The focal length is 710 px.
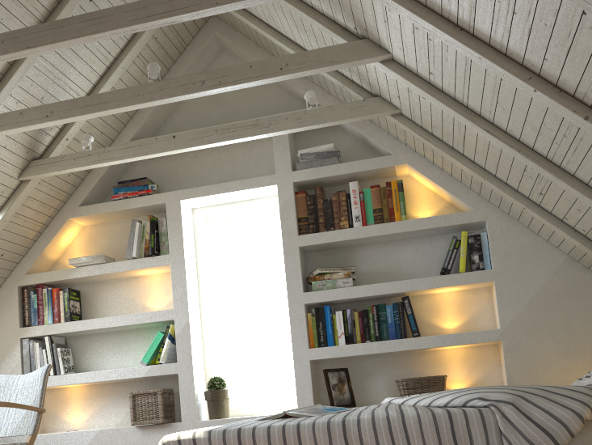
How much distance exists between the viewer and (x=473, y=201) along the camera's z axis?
3.96 meters

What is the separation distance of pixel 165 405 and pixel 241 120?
183 cm

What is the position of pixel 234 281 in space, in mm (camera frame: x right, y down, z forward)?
(-392, 378, 4514)

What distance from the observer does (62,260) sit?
462 cm

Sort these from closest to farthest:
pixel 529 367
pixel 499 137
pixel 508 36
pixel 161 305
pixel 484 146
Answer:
1. pixel 508 36
2. pixel 499 137
3. pixel 484 146
4. pixel 529 367
5. pixel 161 305

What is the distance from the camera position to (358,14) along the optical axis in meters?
2.91

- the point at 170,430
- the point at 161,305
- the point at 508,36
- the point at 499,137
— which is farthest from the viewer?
the point at 161,305

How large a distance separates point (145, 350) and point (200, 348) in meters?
0.38

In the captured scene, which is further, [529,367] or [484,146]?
[529,367]

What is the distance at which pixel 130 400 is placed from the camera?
4058 mm

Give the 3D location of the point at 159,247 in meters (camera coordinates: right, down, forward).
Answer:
(-0.84, 0.16, 4.35)

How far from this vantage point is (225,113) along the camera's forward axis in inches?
181

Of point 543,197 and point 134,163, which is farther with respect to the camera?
point 134,163

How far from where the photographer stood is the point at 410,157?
4.09 meters

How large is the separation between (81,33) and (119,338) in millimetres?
2290

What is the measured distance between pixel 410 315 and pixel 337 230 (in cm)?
63

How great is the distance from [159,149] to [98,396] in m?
1.65

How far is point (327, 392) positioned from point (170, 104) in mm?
2079

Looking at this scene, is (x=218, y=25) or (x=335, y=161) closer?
(x=335, y=161)

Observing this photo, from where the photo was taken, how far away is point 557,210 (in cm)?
329

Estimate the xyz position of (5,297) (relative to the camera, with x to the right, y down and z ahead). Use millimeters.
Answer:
(-1848, 469, 4418)

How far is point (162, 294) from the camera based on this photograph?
174 inches

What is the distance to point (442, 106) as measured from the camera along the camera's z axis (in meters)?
3.01
